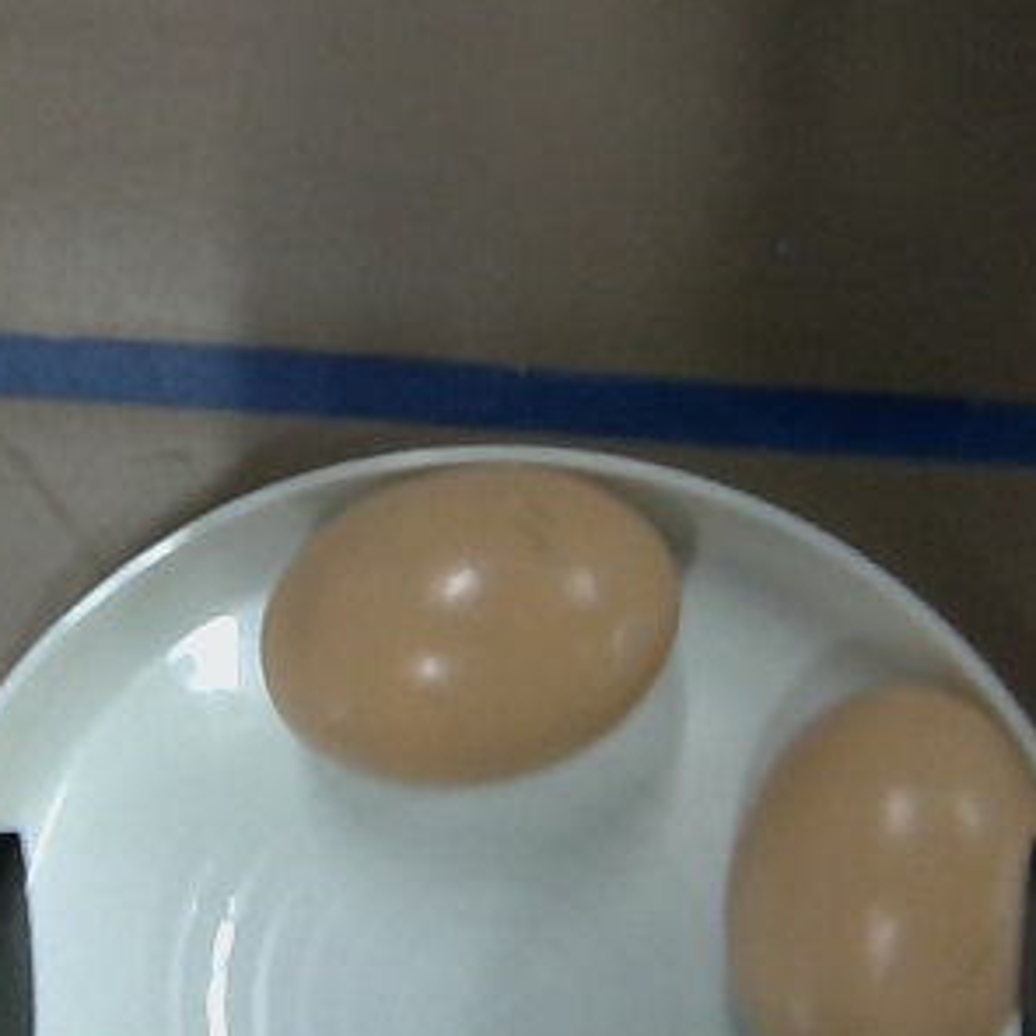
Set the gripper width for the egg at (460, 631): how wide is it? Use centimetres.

5.7 centimetres

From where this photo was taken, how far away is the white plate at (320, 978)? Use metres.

0.255 metres

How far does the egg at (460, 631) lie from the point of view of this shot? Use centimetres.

21.7 centimetres

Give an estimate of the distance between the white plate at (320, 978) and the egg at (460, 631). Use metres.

0.075 metres

